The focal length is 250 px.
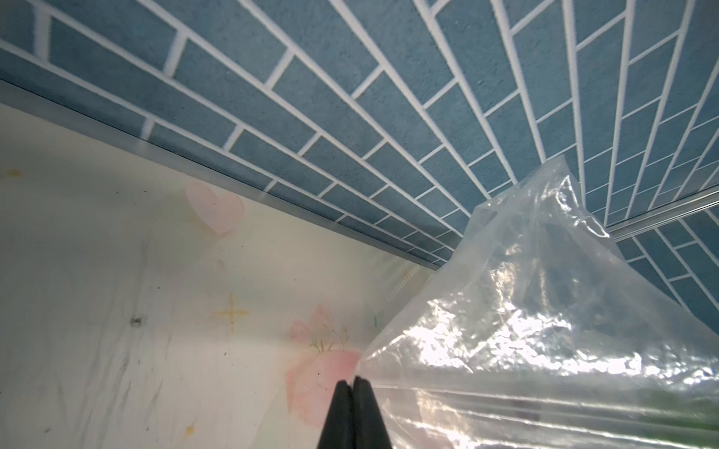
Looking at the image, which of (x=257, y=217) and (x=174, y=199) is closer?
(x=174, y=199)

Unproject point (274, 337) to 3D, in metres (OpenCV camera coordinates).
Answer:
(-0.069, 0.081, 0.224)

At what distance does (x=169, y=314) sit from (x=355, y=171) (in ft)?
0.732

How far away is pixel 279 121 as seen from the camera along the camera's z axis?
0.228m

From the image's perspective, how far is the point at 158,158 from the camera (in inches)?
8.68

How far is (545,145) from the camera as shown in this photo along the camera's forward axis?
322mm

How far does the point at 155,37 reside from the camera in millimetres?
163

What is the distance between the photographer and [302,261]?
0.286 metres

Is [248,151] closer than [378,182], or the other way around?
[248,151]

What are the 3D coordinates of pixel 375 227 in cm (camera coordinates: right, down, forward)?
(4.0, -2.0, 42.6)

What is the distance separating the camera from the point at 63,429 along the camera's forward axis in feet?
0.406

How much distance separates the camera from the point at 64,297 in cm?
14.3

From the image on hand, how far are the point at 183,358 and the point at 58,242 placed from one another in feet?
0.324

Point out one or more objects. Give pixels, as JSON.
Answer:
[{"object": "clear plastic zip-top bag", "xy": [545, 330]}]

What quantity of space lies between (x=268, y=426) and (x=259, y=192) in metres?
0.214

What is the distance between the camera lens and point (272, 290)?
24.3 centimetres

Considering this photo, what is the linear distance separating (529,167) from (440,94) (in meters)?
0.213

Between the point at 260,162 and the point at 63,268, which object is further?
the point at 260,162
